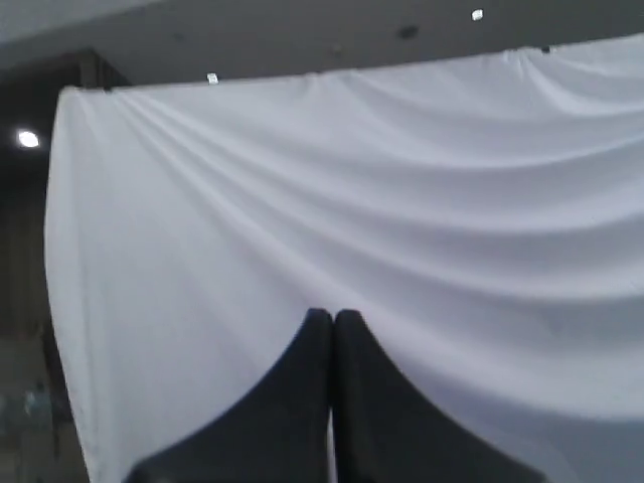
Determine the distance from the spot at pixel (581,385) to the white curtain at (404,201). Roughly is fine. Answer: 2ft.
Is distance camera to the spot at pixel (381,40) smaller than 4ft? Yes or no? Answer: No.
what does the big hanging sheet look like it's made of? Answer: it looks like it's made of soft fabric.
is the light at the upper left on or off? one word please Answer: on
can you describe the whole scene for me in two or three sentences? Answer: a big pale sheet hangs across most of the view, with soft folds sagging across it. two dark, pointed gripper fingers poke up from the bottom, close together. the area behind the sheet is dim, with a small bright light at the upper left.
